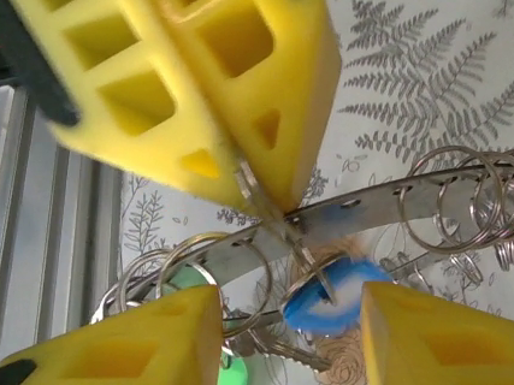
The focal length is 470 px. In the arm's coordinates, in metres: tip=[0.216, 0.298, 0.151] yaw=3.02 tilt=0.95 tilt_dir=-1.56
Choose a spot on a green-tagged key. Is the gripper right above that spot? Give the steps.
Green-tagged key: at (232, 384)
Where the gripper would land: (346, 348)
Error right in the image: about -0.050 m
Error up in the image: about -0.014 m
Image right, in the arm's axes = (cos(yaw), sin(yaw)) = (cos(3.02), sin(3.02)) = (-0.993, 0.121)
Image up, in the arm's axes = (-sin(yaw), cos(yaw)) = (-0.121, -0.993)
Move = error right * image right + error up * image up = -0.050 * (-0.993, 0.121) + (-0.014) * (-0.121, -0.993) = (0.051, 0.008) m
New position = tip + move = (0.216, 0.298) + (0.051, 0.008) = (0.267, 0.306) m
Distance to move = sqrt(0.051^2 + 0.008^2) = 0.052 m
Lined up (within 0.02 m)? 0.052 >= 0.02, so no
